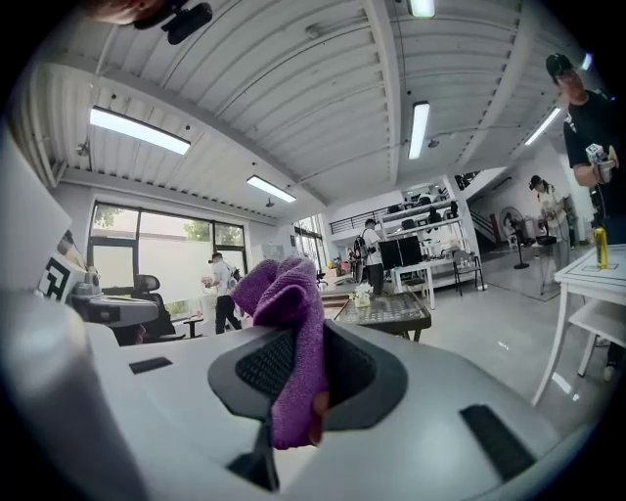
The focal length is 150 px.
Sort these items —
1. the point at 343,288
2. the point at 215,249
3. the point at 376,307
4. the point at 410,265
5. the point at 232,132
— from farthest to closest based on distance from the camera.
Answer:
the point at 343,288
the point at 215,249
the point at 410,265
the point at 232,132
the point at 376,307

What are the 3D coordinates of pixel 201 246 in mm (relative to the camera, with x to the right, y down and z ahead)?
(-2705, -38, 3137)

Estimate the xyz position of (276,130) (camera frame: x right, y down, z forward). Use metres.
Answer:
(-0.504, -1.632, 1.719)

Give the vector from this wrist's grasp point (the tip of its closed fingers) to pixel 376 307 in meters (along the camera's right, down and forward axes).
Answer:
(0.501, 0.415, 0.949)

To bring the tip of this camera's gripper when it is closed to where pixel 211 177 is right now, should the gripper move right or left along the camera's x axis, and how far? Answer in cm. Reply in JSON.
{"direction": "left", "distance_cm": 187.6}

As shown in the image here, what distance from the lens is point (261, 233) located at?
4.532m

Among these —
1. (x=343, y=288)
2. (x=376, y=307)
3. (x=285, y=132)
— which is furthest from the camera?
(x=343, y=288)

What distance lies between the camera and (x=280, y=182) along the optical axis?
120.00 inches

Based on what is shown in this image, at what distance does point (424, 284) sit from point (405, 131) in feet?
9.379

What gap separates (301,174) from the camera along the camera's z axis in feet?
9.526

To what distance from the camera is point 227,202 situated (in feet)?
10.895

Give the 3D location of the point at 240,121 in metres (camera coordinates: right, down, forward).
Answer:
(-0.916, -1.594, 1.427)

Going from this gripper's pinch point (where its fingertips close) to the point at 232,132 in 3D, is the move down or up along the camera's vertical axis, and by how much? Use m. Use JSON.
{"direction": "up", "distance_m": 1.531}

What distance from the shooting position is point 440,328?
4.600 feet

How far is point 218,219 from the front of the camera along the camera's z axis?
11.443 ft

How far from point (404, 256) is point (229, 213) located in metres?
4.056

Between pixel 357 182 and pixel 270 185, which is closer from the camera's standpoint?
pixel 270 185

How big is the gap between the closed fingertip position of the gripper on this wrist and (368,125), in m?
2.689

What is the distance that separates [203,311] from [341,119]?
12.831ft

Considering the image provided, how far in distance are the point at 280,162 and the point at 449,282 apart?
165.31 inches

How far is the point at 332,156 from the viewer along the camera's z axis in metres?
2.469

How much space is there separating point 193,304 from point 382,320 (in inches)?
145.55

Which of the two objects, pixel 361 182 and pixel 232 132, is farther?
pixel 361 182

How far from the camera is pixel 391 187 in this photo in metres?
3.570

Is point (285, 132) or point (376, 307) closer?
point (376, 307)

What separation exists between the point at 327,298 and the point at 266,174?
3.325m

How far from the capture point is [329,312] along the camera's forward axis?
10.270ft
